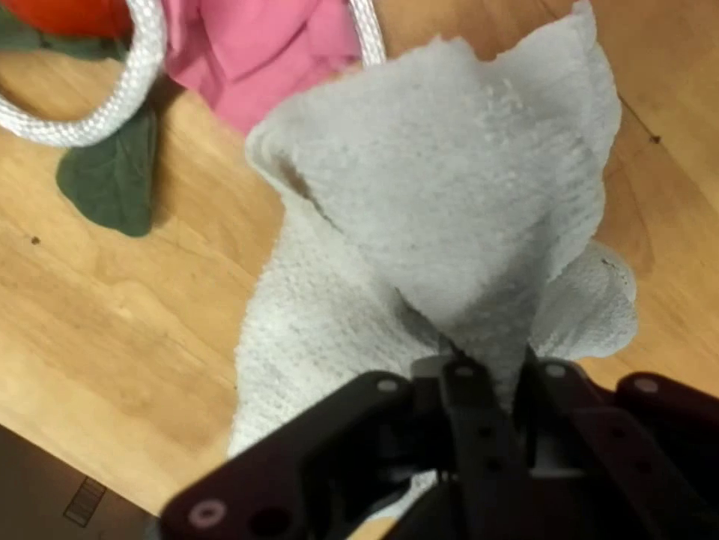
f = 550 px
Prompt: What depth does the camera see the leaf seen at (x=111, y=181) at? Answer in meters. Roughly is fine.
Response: Around 0.32 meters.

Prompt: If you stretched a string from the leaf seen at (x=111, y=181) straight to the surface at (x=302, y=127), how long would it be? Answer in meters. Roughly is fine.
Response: Just about 0.21 meters.

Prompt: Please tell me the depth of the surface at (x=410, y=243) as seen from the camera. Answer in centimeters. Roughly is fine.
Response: I'd say 14 centimeters.

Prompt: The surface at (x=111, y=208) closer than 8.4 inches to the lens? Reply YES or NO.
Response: NO.

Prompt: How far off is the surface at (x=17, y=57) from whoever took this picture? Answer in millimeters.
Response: About 306 millimeters.

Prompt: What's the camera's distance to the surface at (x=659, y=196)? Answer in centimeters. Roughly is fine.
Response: 32 centimeters from the camera.

